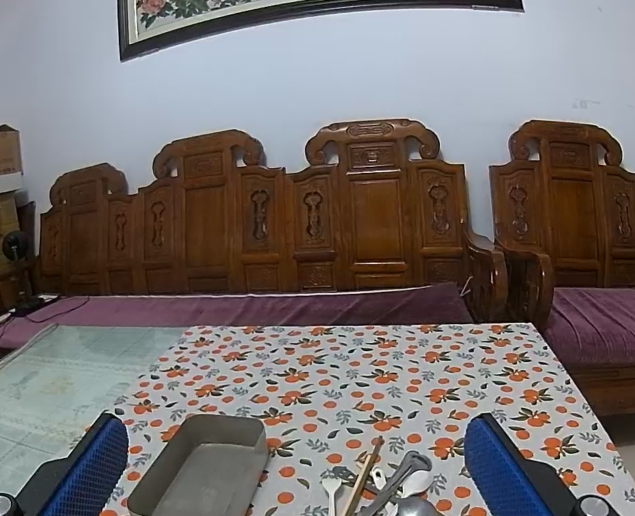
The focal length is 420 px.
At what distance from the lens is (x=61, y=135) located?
6.129ft

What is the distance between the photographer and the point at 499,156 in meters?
1.52

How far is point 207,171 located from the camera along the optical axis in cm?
172.1

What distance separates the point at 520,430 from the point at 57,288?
2.17m

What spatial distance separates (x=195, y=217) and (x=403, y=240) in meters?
0.88

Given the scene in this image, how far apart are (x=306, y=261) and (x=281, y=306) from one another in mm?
247

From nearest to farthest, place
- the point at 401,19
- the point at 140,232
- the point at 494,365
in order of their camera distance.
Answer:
the point at 494,365
the point at 401,19
the point at 140,232

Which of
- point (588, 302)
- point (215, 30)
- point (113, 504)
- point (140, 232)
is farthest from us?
point (140, 232)

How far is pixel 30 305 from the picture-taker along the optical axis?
1675mm

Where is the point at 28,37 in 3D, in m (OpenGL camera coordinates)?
(-1.660, 1.375, -1.765)

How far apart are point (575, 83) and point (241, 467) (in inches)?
70.53

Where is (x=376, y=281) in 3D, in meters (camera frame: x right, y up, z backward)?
(0.226, -0.087, -1.572)

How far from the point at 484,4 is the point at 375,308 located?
4.330 feet

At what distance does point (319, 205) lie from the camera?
5.362 ft

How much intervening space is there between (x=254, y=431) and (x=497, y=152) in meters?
1.43

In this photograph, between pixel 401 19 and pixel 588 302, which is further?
pixel 401 19

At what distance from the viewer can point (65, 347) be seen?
958 mm

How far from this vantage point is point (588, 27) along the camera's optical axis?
4.280 feet

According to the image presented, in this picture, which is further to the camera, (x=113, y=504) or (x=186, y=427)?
(x=186, y=427)

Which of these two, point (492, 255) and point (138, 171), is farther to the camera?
point (138, 171)

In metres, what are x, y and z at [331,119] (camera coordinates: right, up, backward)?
(0.061, 0.562, -1.619)

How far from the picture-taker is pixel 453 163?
1561mm

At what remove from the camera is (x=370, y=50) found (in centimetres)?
153.0
